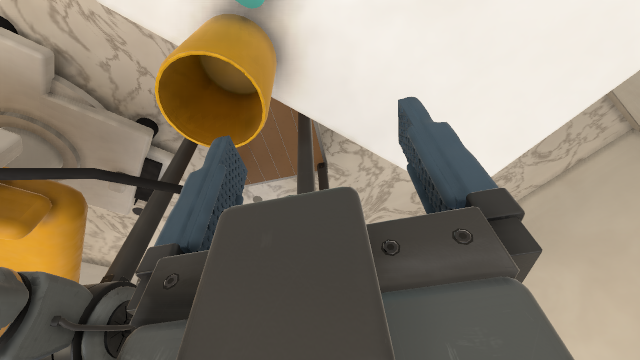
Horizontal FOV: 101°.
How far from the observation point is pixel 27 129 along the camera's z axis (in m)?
1.23

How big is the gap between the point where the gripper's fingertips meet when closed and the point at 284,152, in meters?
1.29

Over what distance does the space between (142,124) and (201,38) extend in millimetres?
1408

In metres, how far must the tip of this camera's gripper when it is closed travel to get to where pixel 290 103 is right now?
0.24

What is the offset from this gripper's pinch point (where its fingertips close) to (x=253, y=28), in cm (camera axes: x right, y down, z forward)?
(-6.9, -13.7, 12.8)

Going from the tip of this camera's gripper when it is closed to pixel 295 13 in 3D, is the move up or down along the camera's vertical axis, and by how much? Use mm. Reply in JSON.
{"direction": "up", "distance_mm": 163}

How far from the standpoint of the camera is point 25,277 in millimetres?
274

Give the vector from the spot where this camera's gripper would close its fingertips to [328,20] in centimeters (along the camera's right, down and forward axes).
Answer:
(1.2, -15.9, 15.0)

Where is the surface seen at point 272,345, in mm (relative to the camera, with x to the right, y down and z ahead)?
(-7, 23, 37)

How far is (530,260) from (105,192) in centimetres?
199.0

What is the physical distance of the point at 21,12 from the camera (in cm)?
106.4

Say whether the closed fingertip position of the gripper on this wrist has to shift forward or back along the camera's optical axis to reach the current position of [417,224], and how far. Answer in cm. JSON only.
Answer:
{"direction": "back", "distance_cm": 8.5}

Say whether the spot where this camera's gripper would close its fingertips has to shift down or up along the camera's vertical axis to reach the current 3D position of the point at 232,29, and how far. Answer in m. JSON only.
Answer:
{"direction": "up", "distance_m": 0.118}

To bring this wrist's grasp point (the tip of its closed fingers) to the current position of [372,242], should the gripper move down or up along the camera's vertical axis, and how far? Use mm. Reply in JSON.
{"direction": "down", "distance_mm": 41}

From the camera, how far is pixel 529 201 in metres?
1.94

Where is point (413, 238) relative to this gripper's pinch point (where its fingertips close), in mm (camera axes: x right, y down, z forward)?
(26, 40, -88)

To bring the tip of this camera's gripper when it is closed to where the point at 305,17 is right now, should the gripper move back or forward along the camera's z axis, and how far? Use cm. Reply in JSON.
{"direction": "forward", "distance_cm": 14.7}

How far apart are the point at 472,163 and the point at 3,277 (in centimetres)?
39.3

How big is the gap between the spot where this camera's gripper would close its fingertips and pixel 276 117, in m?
1.18

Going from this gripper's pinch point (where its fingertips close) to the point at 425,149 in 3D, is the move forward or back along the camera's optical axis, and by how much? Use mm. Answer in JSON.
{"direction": "back", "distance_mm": 48}
